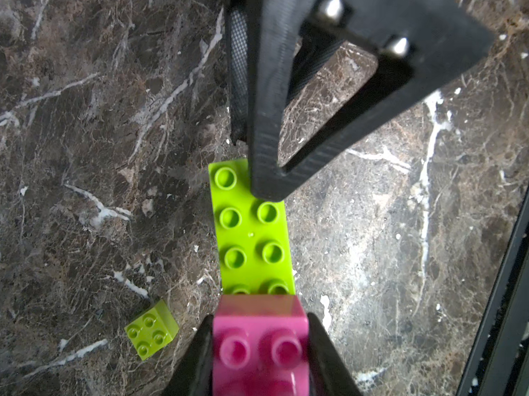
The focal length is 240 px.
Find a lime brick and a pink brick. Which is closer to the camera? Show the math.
Lime brick: pixel (252, 240), depth ≈ 10.2 cm
Pink brick: pixel (259, 377), depth ≈ 7.0 cm
Comparison: 7.0 < 10.2
Closer to the camera: pink brick
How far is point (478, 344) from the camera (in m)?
0.223
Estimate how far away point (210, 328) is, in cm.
7.6
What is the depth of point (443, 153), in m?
0.231
